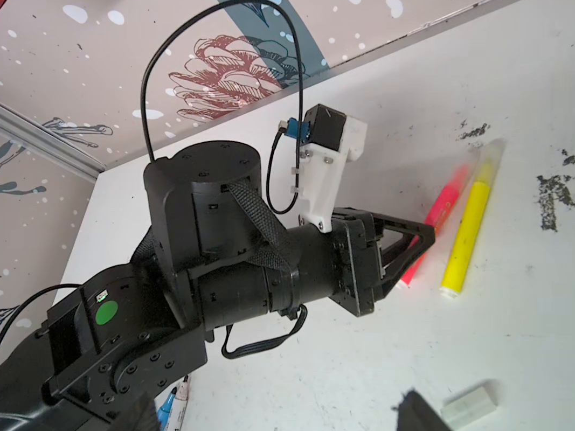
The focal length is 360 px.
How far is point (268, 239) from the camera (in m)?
0.239
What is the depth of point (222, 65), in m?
0.582
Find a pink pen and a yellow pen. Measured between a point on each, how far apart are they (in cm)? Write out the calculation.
Pink pen: pixel (442, 208), depth: about 33.4 cm
Yellow pen: pixel (452, 282), depth: about 30.1 cm
Difference across the image: about 5.7 cm
Depth difference = 33.4 - 30.1 = 3.3 cm
Straight-line distance = sqrt(difference across the image^2 + depth difference^2) = sqrt(5.7^2 + 3.3^2) = 6.6 cm
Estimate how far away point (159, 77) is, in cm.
62.2
